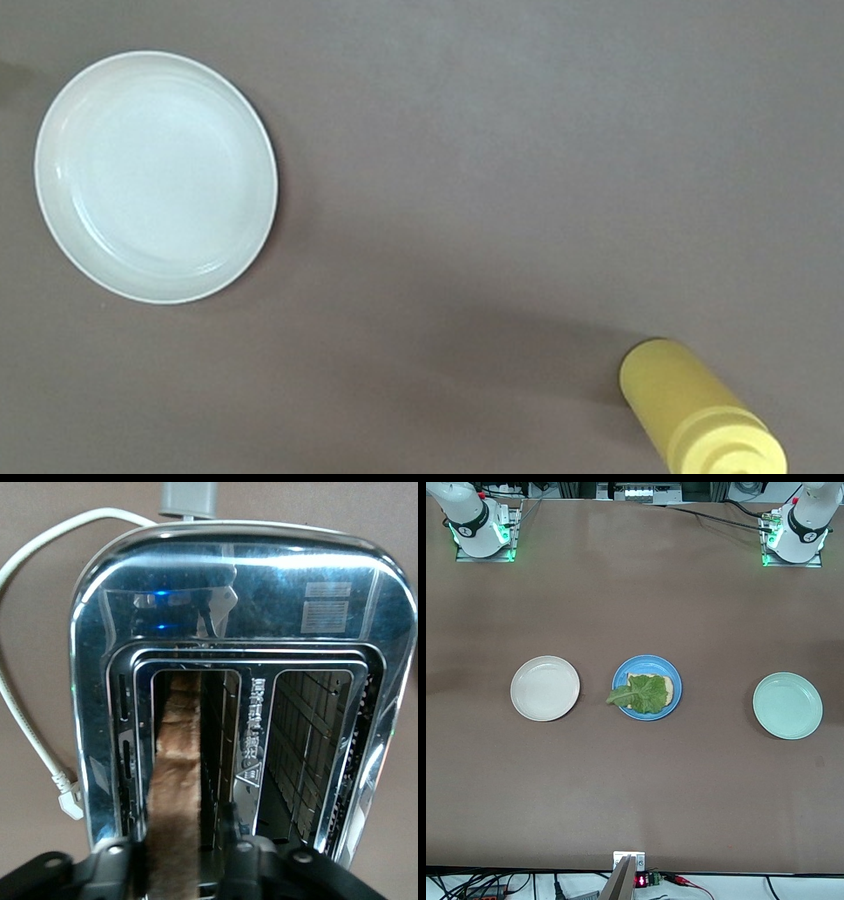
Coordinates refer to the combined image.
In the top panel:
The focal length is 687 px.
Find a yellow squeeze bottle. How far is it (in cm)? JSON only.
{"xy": [697, 445], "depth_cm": 40.2}
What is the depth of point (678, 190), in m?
0.533
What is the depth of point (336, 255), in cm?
56.6
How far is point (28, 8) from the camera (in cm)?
54.7
